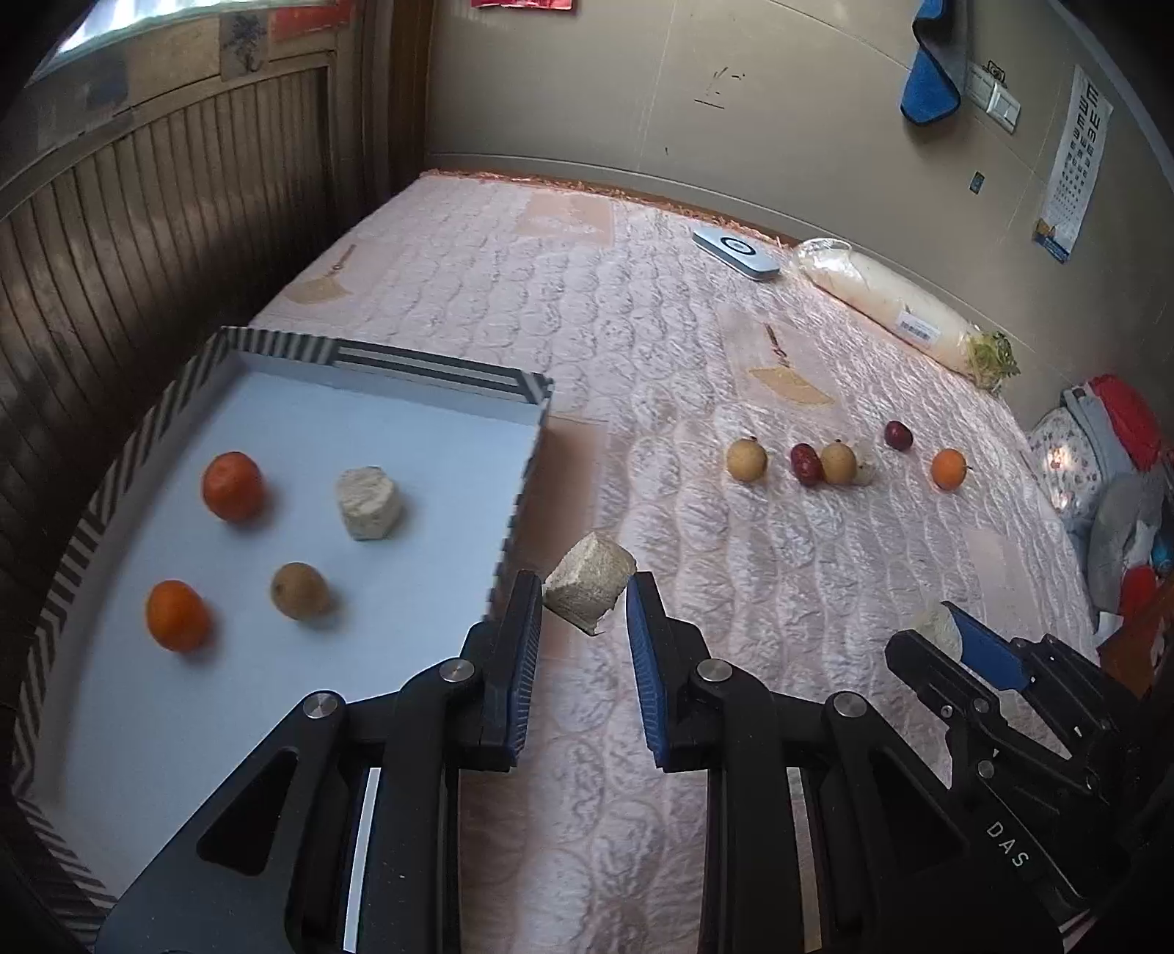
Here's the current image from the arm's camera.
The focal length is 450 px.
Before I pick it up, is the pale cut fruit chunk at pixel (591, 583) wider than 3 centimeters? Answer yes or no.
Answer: No.
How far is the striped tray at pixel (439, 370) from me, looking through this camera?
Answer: Roughly 22.2 centimeters.
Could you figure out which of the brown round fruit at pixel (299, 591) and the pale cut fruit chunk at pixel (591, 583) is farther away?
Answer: The brown round fruit.
